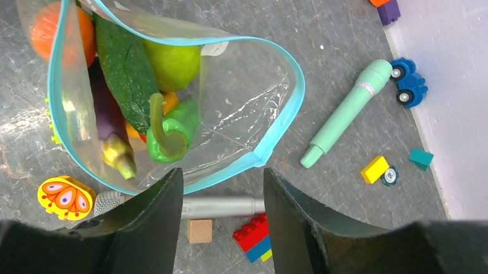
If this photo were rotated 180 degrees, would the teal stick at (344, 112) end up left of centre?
yes
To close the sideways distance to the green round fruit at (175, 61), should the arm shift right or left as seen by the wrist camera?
left
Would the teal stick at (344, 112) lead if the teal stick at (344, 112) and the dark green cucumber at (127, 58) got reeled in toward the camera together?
no
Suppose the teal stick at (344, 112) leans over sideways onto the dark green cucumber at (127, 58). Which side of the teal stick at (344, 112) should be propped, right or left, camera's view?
left
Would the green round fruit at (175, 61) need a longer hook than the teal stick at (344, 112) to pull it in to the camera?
no
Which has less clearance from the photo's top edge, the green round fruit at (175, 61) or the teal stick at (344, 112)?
the green round fruit
